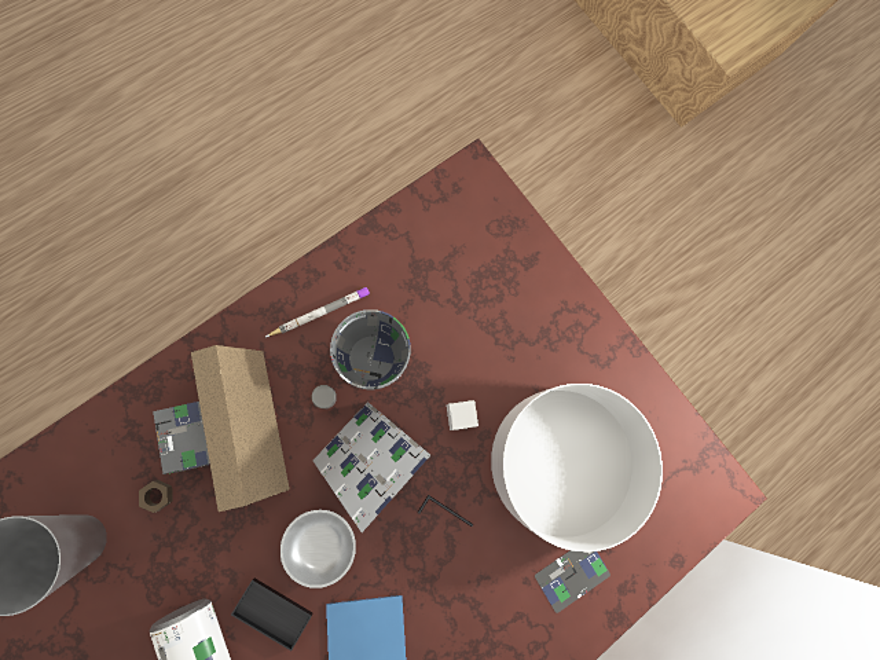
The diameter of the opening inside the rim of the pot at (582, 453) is 19.1 cm.
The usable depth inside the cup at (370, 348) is 8.3 cm.
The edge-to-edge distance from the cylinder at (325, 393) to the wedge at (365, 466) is 2.9 cm.
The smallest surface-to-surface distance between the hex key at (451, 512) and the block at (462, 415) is 8.5 cm.
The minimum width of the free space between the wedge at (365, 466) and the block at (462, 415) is 4.7 cm.
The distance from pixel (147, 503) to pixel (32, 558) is 12.4 cm.
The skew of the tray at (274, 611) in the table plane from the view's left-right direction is 30°.
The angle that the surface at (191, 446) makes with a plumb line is 90°.
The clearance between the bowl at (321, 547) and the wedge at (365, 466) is 2.1 cm.
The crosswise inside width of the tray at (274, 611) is 4.0 cm.
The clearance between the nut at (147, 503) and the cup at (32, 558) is 4.8 cm.
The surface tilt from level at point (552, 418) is 0°.
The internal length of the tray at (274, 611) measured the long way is 7.9 cm.
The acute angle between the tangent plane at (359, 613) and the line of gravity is 90°.
